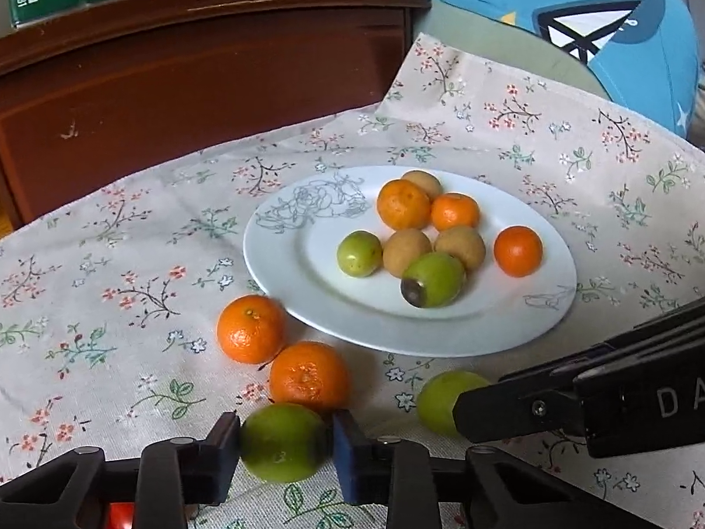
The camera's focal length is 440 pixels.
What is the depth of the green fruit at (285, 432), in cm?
15.4
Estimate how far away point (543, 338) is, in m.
0.198
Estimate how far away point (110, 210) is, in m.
0.324
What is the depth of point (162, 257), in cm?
27.3
